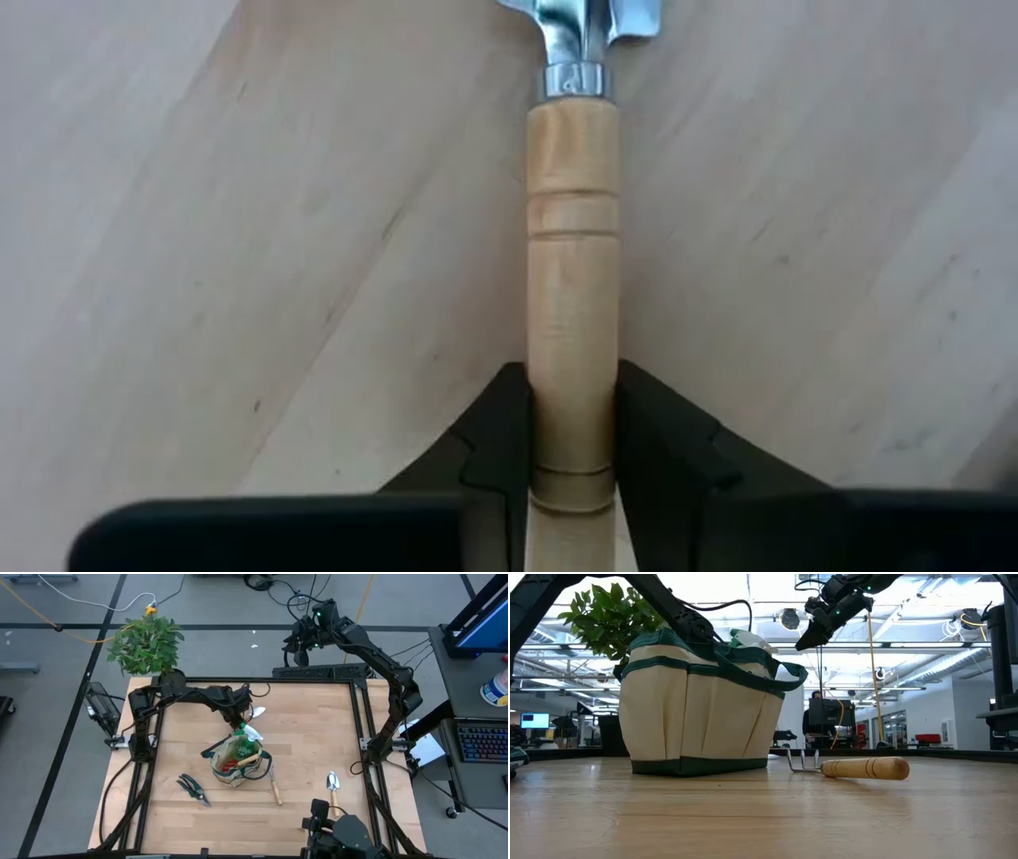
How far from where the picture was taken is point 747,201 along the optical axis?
0.097m

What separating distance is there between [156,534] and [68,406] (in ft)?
0.271

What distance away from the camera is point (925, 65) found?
0.094 meters

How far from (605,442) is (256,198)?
7.4 centimetres

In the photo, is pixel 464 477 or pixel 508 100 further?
pixel 508 100

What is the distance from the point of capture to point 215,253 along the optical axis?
0.300 ft

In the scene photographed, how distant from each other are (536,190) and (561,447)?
0.146 ft

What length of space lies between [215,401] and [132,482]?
0.024 meters

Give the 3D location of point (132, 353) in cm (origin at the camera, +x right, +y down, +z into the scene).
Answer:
(-7.0, 1.1, 9.4)

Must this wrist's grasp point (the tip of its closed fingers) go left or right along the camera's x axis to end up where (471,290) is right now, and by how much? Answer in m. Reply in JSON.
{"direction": "left", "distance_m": 0.018}

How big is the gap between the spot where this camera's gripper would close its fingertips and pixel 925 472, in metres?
0.083

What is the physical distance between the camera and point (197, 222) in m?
0.090

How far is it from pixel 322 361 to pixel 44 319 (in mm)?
49

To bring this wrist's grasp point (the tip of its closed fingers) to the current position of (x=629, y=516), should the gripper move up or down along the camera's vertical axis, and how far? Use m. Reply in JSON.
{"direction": "down", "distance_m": 0.017}

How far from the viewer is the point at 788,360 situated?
10.4 cm

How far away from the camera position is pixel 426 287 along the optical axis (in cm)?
9.5

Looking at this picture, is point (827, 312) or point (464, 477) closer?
point (464, 477)

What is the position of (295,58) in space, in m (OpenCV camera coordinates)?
(-0.036, -0.039, 0.086)

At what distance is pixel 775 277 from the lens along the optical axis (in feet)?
0.328

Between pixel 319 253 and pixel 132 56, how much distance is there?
0.143 ft

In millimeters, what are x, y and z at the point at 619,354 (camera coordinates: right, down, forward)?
(21, 12, 101)

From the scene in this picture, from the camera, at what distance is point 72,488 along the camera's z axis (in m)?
0.098

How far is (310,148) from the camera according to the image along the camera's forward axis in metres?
0.089

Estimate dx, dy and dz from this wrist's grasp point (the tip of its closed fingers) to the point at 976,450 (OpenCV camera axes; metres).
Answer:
(0.091, 0.016, 0.002)

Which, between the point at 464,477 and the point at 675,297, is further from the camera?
the point at 675,297
